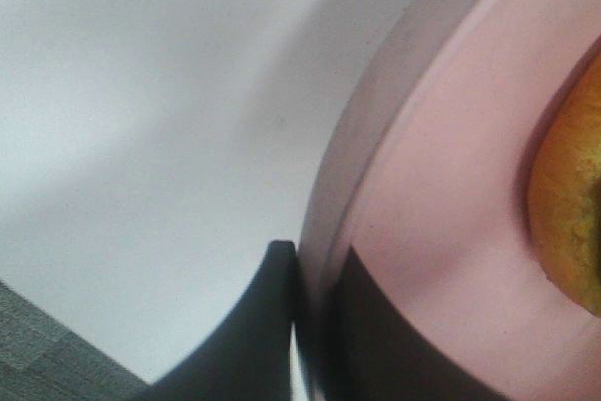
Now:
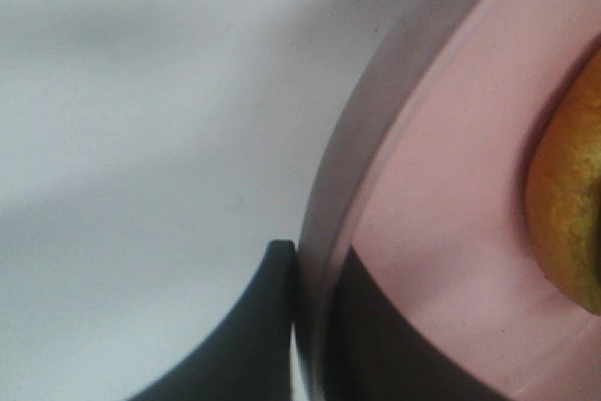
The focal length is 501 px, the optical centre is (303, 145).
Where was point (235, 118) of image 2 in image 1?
[227, 41]
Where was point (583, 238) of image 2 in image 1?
moved
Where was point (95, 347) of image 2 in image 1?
[191, 304]
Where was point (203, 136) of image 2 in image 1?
[203, 72]
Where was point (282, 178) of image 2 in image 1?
[306, 86]
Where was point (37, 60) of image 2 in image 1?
out of view
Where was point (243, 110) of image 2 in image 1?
[232, 29]
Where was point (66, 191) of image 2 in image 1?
[93, 173]
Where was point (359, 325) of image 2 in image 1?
on the gripper
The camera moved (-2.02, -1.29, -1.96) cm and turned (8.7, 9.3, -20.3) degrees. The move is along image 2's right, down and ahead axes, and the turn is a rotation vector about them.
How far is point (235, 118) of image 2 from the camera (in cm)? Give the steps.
In image 1: (227, 41)
Lens distortion: small
Without the rotation = (227, 41) rotated by (-8.7, -9.3, 20.3) degrees = (174, 81)
Shift in x = 174 - 235 = -61 px
Pixels from centre = 174 - 303 = -129 px
Depth = (focal length * move right - pixels from centre * move ahead) / shift = (501 * (-2.02) - (-129) * (-1.96)) / (-61) = (-1012.02 - 252.84) / (-61) = -1264.86 / (-61) = 20.7 cm
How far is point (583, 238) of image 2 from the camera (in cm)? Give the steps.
In image 1: it moved, so can't triangulate
Estimated depth: about 13.2 cm
